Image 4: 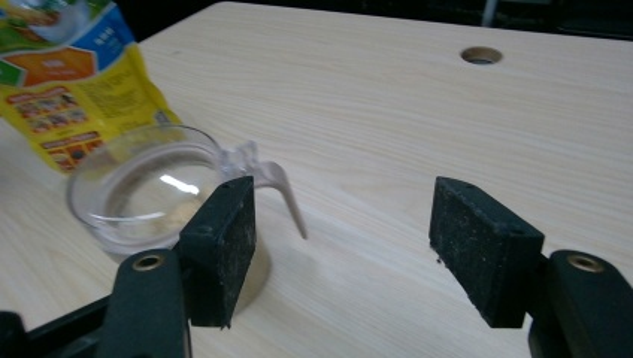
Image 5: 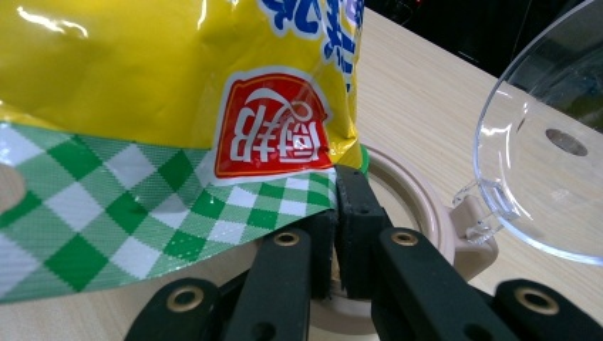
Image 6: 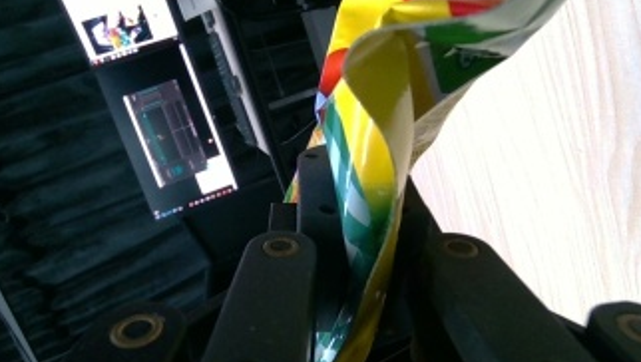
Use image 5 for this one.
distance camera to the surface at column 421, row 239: 7.3 cm
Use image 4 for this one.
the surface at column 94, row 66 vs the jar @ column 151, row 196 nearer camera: the jar @ column 151, row 196
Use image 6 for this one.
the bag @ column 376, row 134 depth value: 7.2 cm
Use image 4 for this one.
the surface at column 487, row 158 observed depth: 28.5 cm
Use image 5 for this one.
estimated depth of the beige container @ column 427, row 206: 12.0 cm
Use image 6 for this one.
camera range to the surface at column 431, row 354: 7.2 cm
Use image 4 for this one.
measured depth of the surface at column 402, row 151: 30.4 cm
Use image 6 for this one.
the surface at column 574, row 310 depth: 37.2 cm
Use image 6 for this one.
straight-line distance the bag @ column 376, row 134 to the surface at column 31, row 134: 223.7 cm
